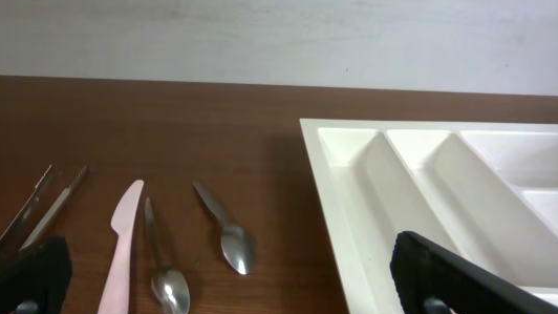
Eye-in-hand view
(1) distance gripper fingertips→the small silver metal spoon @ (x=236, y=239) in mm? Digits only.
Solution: 201
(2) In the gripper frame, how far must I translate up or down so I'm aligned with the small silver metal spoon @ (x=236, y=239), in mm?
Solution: down: 137
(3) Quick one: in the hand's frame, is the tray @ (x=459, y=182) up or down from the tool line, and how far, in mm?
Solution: down: 137
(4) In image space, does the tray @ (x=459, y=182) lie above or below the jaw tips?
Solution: above
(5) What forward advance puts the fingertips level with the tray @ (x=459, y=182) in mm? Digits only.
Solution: 232
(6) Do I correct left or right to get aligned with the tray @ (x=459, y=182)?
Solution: right
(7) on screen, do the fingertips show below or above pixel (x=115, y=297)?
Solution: above
